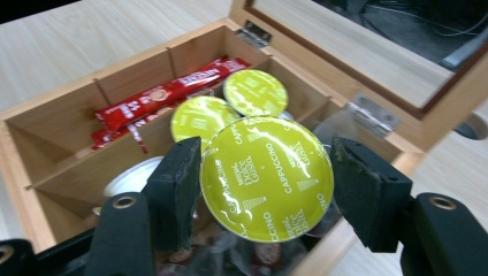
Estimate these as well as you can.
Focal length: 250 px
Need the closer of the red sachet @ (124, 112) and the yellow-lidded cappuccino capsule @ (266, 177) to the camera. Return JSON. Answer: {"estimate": "yellow-lidded cappuccino capsule"}
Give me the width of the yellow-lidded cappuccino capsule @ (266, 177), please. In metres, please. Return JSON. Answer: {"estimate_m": 0.044}
